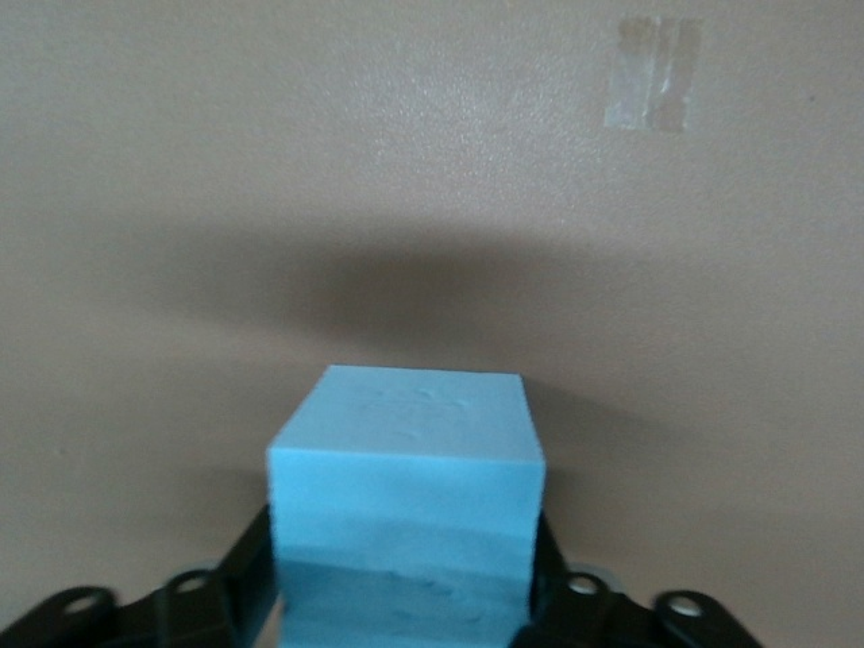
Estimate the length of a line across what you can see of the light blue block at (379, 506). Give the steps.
Real size ≈ 5.9 cm
Endpoints: (272, 506), (539, 506)
Size in pixels = 539 - 272 = 267 px
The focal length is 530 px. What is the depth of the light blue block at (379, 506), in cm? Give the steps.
Depth = focal length × real size / size in pixels = 530 × 5.9 / 267 = 11.7 cm
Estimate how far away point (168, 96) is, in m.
0.145
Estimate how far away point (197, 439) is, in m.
0.173
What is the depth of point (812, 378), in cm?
16.0
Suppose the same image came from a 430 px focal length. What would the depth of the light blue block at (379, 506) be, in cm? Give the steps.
Depth = focal length × real size / size in pixels = 430 × 5.9 / 267 = 9.5 cm
